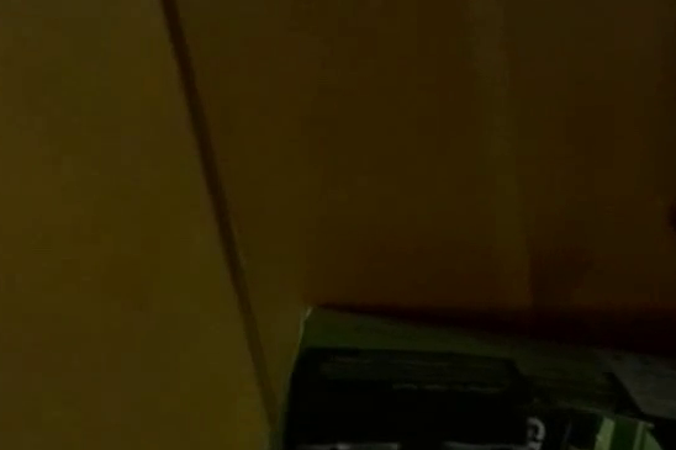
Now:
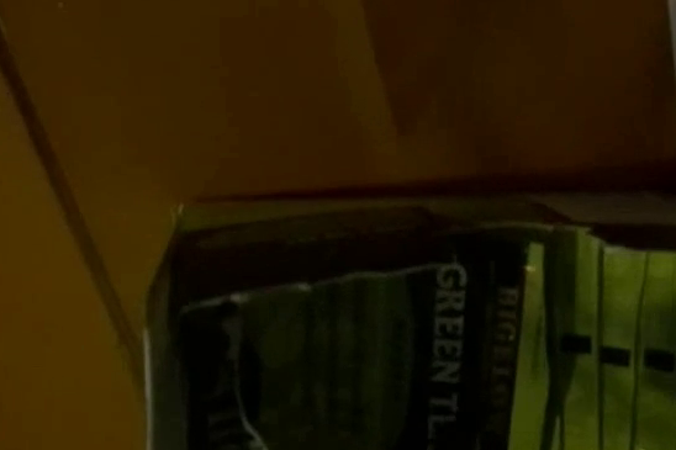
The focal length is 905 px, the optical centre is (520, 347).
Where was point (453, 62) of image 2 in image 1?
[586, 304]
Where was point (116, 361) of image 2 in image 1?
out of view
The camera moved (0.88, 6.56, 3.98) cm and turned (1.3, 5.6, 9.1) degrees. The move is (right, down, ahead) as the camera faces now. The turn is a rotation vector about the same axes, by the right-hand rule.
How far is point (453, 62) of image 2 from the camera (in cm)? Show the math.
Same point in image 1: (586, 304)
Lens distortion: small
Without the rotation = (586, 304) rotated by (-1.3, -5.6, -9.1) degrees = (492, 322)
Parallax in y = 322 - 62 = 260 px
Pixels from centre = 322 - 347 = -25 px
Depth = (focal length * move down - pixels from centre * move ahead) / parallax = (905 * 6.56 - (-25) * 3.98) / 260 = (5936.8 - (-99.5)) / 260 = 6036.3 / 260 = 23.2 cm
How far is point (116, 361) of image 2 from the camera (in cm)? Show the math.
Same point in image 1: out of view, so can't triangulate
Estimated depth ≈ 23.3 cm
